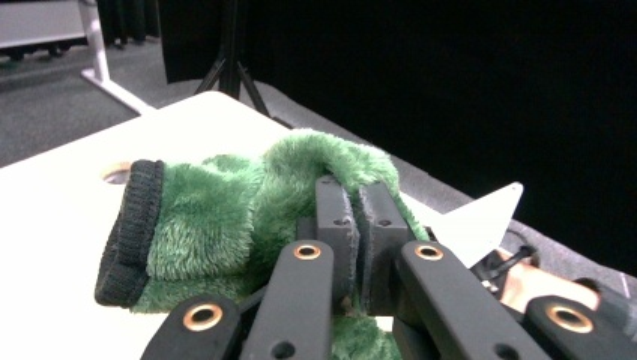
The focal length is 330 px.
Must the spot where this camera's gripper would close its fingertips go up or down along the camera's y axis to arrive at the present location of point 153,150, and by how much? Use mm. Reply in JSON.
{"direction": "up", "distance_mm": 48}

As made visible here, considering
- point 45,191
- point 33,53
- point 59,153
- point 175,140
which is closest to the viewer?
point 45,191

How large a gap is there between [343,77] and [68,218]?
3.465 feet

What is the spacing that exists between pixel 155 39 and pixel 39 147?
1229mm

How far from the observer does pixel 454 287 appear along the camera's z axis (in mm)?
61

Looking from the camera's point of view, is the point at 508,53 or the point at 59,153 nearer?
the point at 59,153

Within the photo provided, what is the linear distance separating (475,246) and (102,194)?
0.395 m

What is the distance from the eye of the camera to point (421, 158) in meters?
1.175

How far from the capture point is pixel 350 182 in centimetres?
10.4

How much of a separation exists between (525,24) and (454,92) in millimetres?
243

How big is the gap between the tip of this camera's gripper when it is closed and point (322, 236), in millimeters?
34

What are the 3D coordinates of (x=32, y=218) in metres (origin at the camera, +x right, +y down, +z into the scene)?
(-0.295, 0.039, 0.333)

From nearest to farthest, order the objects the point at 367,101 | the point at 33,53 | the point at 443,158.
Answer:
1. the point at 443,158
2. the point at 367,101
3. the point at 33,53

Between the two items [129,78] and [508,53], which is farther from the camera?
[129,78]

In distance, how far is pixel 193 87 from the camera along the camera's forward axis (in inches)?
73.47

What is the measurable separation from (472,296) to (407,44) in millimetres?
1111

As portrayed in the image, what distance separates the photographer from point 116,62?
1.875 metres

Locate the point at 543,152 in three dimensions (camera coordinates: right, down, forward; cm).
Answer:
(65.8, -8.2, 94.9)

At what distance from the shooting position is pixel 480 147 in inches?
40.90

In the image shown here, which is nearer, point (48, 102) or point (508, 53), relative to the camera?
point (508, 53)

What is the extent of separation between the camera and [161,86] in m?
1.797

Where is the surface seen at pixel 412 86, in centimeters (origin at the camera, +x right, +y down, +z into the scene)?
(31.2, -31.3, 108.2)

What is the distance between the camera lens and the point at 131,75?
5.938ft

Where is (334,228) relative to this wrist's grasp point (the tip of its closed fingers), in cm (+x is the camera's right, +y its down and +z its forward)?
(-0.6, 0.5, -3.3)

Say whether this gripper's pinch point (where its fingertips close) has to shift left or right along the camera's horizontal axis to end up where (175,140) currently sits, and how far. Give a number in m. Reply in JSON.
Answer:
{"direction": "left", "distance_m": 0.219}

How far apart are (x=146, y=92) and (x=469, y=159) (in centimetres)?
160.6

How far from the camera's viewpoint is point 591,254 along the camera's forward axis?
1.036 m
